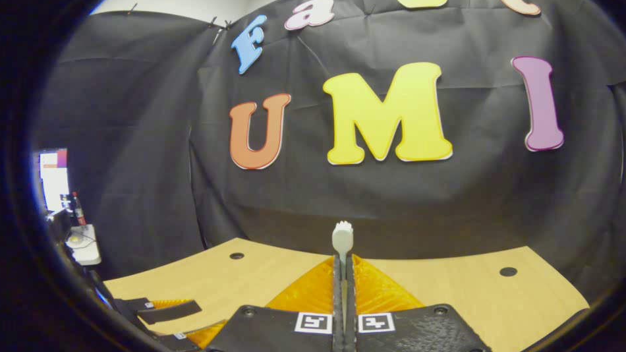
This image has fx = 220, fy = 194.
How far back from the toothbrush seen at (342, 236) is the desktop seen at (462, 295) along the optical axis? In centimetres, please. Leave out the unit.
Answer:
19.2
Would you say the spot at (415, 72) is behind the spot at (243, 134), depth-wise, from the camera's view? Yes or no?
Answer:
No
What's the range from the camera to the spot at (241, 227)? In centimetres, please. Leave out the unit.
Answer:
87.2
